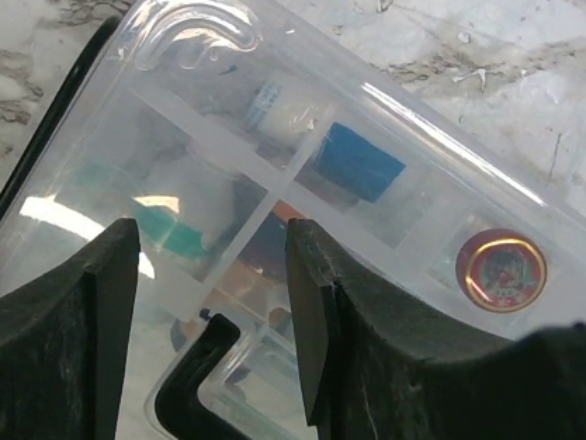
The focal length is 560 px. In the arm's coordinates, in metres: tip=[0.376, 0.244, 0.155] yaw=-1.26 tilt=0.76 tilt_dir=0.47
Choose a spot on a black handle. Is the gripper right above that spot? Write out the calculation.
Black handle: pixel (194, 385)
Where the gripper would land: (217, 222)
Offset right in the picture ≈ -0.006 m
Offset up in the picture ≈ -0.049 m
Picture right, in the arm's axes = (cos(yaw), sin(yaw)) = (cos(-1.26), sin(-1.26)) = (0.306, -0.952)
Picture up, in the arm's axes = (-sin(yaw), cos(yaw)) = (0.952, 0.306)
Move = offset right × picture right + offset up × picture up = -0.006 × (0.306, -0.952) + (-0.049) × (0.952, 0.306) = (-0.048, -0.009) m
New position = tip + move = (0.376, 0.244) + (-0.048, -0.009) = (0.328, 0.235) m
Length of the move = √((-0.048)² + (-0.009)²) = 0.049 m
Lined up (within 0.02 m)? 0.049 ≥ 0.02, so no
